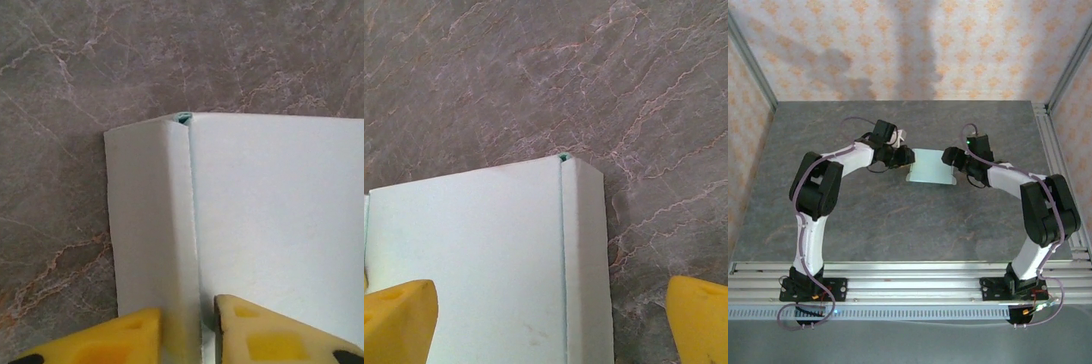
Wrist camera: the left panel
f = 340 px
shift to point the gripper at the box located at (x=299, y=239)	Right 1.5 inches; up 0.2 inches.
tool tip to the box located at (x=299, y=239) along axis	1.2 inches.
